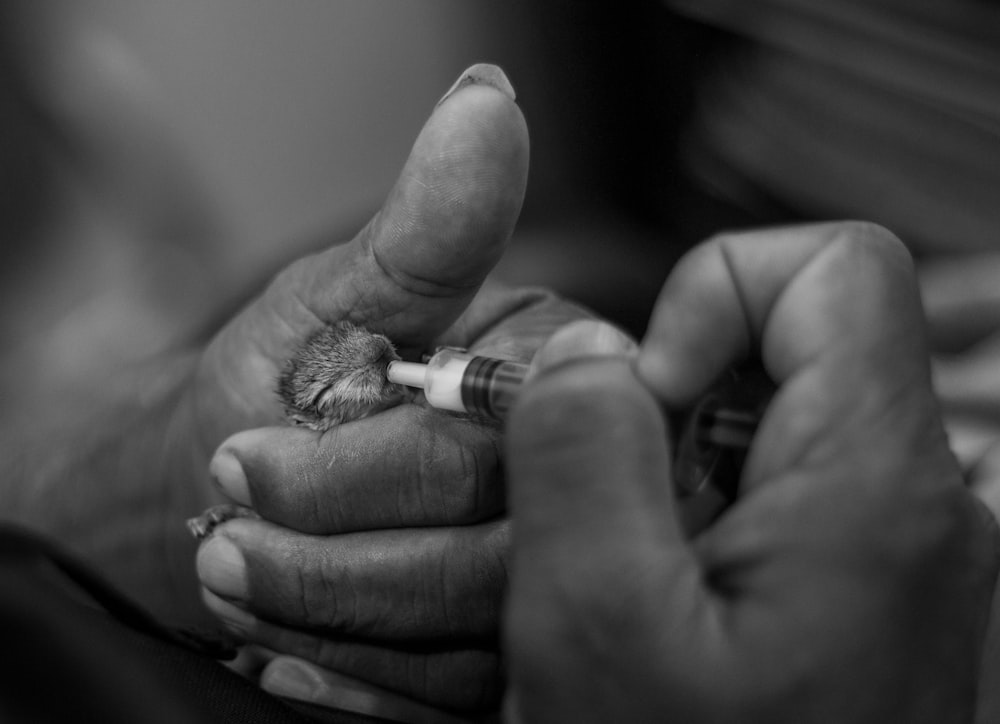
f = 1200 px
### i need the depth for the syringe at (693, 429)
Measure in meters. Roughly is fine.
0.20 m.

